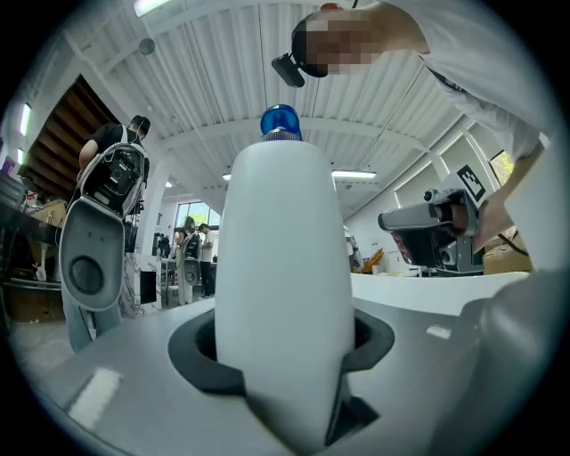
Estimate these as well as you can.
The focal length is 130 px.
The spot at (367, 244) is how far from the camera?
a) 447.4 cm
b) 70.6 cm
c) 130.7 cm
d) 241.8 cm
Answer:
a) 447.4 cm
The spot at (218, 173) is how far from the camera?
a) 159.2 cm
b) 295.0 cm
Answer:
b) 295.0 cm
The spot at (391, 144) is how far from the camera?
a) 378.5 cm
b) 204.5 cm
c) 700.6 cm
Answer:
b) 204.5 cm
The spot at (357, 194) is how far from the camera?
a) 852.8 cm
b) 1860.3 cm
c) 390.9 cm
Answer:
c) 390.9 cm
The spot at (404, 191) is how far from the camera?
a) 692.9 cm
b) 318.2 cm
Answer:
b) 318.2 cm
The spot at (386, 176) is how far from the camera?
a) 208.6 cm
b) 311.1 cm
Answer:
b) 311.1 cm
